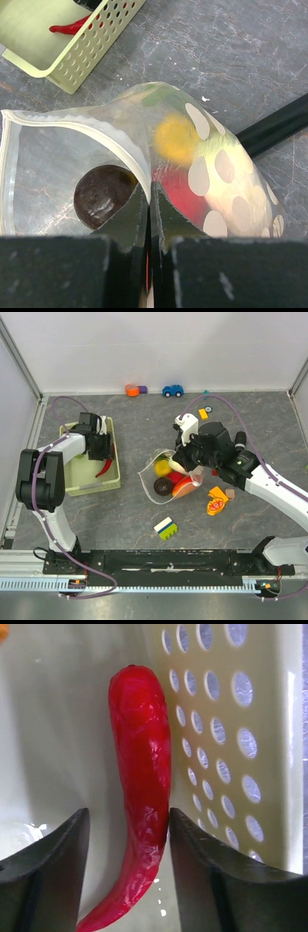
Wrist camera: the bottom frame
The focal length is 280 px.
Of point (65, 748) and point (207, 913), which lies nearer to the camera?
That would be point (207, 913).

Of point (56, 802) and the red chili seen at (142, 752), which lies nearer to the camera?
The red chili seen at (142, 752) is the nearer one.

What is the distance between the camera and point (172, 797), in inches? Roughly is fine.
About 6 in from the camera.

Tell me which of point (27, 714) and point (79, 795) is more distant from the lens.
Point (79, 795).

